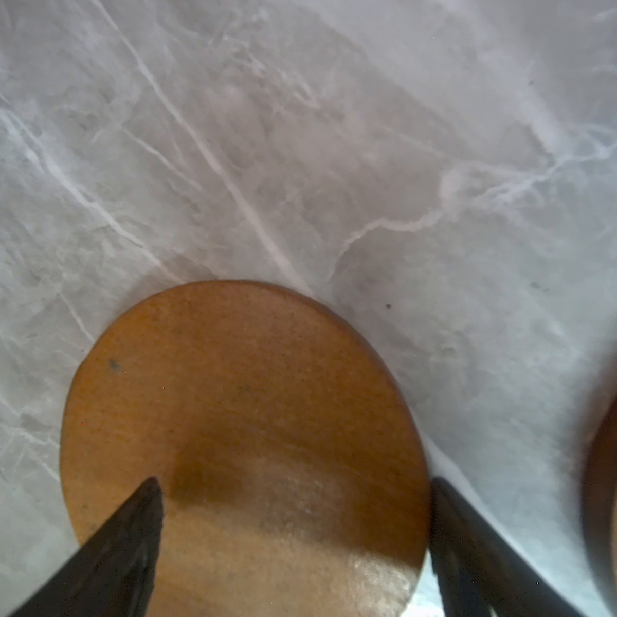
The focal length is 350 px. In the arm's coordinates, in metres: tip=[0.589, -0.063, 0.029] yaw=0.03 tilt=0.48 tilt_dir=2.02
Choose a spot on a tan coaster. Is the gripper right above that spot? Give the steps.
Tan coaster: pixel (232, 395)
Where the gripper would land: (291, 502)
Error right in the picture ≈ -0.015 m
Error up in the picture ≈ 0.027 m
Picture right, in the arm's axes = (cos(yaw), sin(yaw)) = (cos(0.03), sin(0.03)) = (1.000, 0.030)
Picture up, in the arm's axes = (-sin(yaw), cos(yaw)) = (-0.030, 1.000)
Move = error right × picture right + error up × picture up = -0.015 × (1.000, 0.030) + 0.027 × (-0.030, 1.000) = (-0.016, 0.027) m
New position = tip + move = (0.589, -0.063) + (-0.016, 0.027) = (0.573, -0.036) m
Distance to move = √((-0.016)² + 0.027²) = 0.031 m
Lined up (within 0.02 m)? 0.031 ≥ 0.02, so no
